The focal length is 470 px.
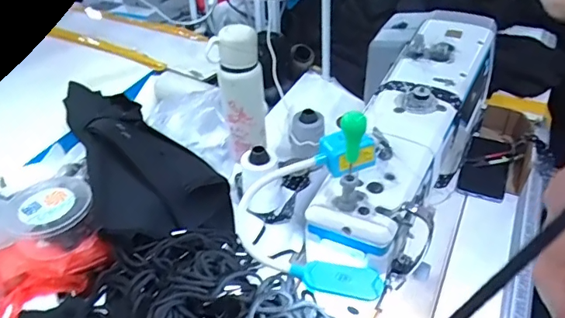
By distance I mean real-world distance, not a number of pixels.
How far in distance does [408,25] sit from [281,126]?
0.288 meters

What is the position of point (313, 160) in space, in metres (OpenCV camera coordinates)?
(0.033, 0.002, 0.502)

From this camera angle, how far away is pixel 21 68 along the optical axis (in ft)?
3.711

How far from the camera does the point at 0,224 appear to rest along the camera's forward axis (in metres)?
0.645

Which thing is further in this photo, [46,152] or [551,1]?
[551,1]

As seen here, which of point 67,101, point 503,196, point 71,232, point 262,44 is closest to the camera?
point 71,232

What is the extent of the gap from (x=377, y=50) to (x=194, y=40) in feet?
1.889

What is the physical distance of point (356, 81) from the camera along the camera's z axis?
1.013m

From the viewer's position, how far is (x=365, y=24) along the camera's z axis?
3.466 feet

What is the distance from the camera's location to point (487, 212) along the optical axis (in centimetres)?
75.9

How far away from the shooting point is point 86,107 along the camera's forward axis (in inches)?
33.51

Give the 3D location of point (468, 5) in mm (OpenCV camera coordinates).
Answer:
(519, -428, 1318)

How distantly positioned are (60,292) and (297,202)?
0.362 metres

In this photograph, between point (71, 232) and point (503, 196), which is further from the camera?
point (503, 196)

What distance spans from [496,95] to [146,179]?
69.2 cm

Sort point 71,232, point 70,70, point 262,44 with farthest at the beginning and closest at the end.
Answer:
point 70,70, point 262,44, point 71,232

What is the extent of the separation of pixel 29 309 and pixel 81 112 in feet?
1.182

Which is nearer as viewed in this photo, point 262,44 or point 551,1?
point 262,44

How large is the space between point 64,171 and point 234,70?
0.319m

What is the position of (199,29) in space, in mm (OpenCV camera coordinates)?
(-223, -351, 1275)

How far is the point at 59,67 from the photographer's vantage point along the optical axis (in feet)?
3.732

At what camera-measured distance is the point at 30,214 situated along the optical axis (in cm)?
65.2

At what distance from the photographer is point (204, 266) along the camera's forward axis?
62.2cm
